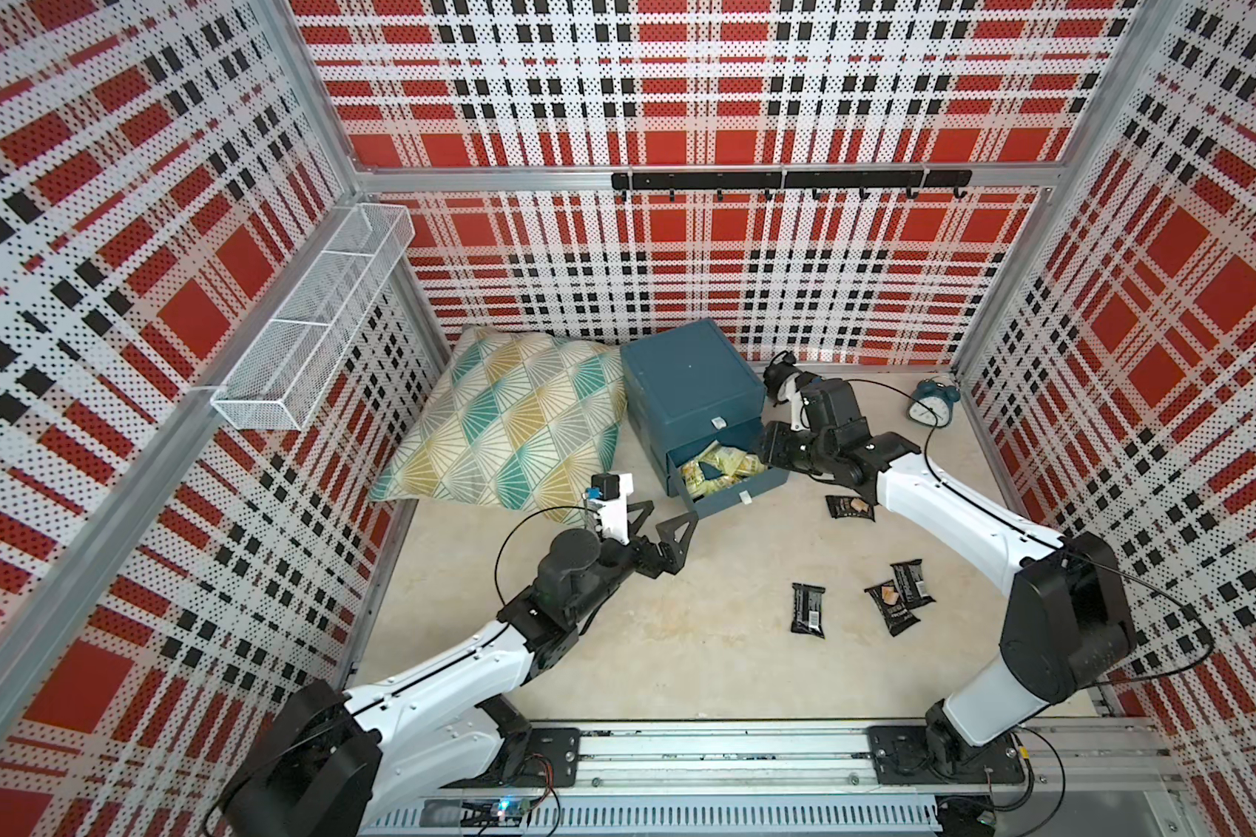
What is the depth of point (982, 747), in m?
0.622
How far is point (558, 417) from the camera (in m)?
0.955
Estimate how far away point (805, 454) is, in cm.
74.5
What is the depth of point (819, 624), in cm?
86.3
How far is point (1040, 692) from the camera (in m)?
0.475
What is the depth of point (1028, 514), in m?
1.054
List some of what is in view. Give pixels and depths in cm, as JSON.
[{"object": "aluminium base rail", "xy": [1065, 778], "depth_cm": 68.4}, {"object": "patterned green yellow pillow", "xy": [531, 422], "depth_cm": 94.6}]
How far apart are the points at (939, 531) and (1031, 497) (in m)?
0.641
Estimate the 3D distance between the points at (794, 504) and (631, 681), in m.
0.420
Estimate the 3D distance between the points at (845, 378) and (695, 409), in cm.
52.9
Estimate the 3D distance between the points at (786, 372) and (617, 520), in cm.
56.8
